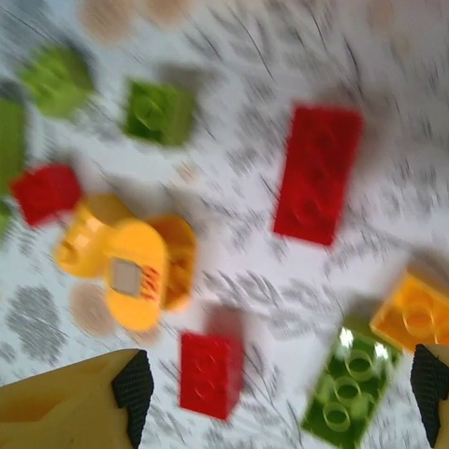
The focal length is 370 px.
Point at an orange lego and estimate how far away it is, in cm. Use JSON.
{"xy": [425, 313], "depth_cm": 16.4}
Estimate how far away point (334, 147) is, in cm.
16.6
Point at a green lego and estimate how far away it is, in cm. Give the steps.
Location: (355, 376)
Edges: (323, 371), (381, 398)
Apparent size = sqrt((381 - 323)^2 + (398 - 371)^2) = 64 px
True size ≈ 3.0 cm
Depth = focal length * true size / apparent size = 370 * 3.0 / 64 = 17.3 cm
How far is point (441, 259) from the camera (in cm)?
17.8
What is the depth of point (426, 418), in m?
0.087
